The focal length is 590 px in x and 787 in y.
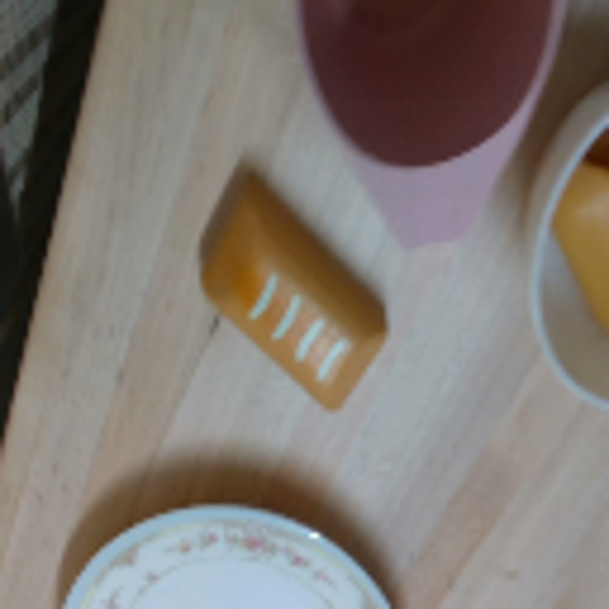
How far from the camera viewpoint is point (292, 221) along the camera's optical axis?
30.1cm

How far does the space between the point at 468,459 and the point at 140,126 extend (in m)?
0.238

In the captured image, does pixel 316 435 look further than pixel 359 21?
Yes

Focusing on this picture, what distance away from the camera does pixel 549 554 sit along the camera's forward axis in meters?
0.390

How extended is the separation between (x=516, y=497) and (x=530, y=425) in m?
0.043

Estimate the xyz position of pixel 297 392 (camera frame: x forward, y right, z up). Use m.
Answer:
(0.350, -0.005, -0.040)

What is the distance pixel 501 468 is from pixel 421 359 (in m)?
0.081

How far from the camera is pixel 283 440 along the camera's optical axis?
0.364 m

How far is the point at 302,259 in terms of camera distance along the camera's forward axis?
0.295 metres

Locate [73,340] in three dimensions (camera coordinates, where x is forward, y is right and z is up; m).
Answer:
(0.341, -0.133, -0.016)

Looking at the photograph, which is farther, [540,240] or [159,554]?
[159,554]

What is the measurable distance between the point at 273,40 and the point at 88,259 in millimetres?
135

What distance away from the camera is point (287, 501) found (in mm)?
381

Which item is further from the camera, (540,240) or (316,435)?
(316,435)

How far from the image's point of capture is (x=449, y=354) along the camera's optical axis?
334 mm

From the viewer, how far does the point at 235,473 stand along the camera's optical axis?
14.72 inches

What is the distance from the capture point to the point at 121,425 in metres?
0.364

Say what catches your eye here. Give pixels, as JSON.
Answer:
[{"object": "cup", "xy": [435, 107]}]
